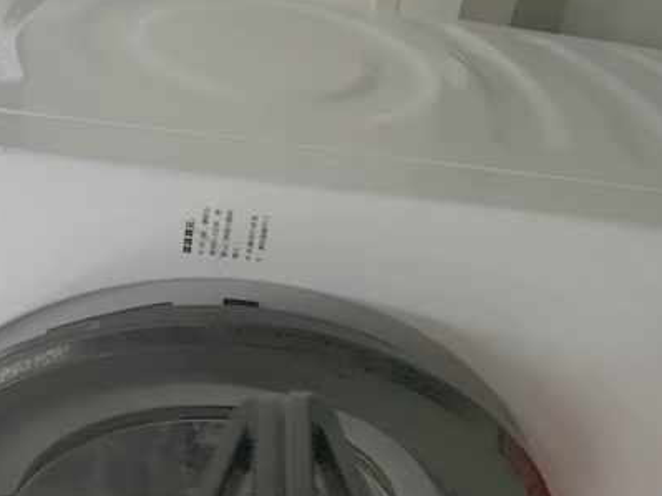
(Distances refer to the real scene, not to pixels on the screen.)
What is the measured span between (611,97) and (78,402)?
1.647 ft

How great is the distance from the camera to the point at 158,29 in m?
0.689

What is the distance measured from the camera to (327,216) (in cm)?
46.6

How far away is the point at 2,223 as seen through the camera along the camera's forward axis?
17.71 inches

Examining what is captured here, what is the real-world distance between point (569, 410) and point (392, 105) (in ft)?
0.801

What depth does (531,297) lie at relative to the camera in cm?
50.3

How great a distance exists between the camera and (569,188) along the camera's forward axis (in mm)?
513

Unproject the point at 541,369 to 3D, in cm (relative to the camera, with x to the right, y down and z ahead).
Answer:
(13.3, 7.8, 53.0)

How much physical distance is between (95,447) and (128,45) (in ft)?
1.010

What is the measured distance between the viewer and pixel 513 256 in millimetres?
489

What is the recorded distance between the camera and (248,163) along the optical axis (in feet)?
1.539

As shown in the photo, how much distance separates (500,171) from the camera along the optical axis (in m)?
0.515

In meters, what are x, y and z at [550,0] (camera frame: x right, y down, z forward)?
(0.309, -0.351, 1.258)

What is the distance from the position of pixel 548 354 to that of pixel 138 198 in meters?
0.271

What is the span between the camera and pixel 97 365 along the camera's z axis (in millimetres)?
451

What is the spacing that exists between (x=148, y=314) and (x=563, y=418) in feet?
0.941

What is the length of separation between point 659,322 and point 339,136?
0.752ft

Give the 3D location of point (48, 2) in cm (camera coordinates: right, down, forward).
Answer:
(-24.6, -21.1, 71.5)
